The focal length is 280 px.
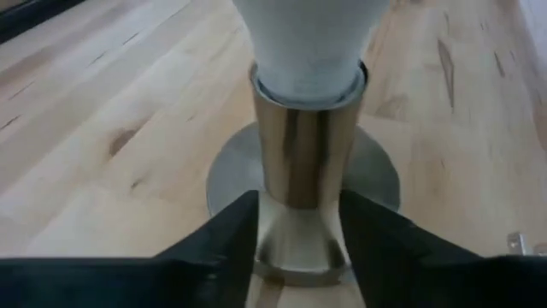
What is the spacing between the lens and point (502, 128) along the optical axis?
17.9 cm

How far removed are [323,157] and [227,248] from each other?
49mm

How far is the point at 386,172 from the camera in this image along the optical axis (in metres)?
0.153

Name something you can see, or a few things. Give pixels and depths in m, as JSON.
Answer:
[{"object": "round metal base disc", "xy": [377, 174], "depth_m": 0.149}]

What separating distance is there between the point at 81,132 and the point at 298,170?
0.595 feet

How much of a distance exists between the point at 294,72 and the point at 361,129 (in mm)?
122

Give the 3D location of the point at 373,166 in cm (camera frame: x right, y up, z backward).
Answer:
(5.3, -0.5, -15.2)

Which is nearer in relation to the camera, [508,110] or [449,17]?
[508,110]

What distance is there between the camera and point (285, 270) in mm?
116

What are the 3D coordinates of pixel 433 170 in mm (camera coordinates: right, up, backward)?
(93, -8, -161)

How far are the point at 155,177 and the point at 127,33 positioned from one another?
213 mm

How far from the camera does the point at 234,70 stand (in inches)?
9.45

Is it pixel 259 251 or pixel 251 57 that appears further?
pixel 251 57

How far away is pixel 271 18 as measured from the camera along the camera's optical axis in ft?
0.199

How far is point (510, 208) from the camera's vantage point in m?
0.143

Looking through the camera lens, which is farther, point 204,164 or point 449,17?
point 449,17

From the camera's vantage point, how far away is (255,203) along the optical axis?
91 mm

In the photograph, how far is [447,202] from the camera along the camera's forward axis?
5.82 inches
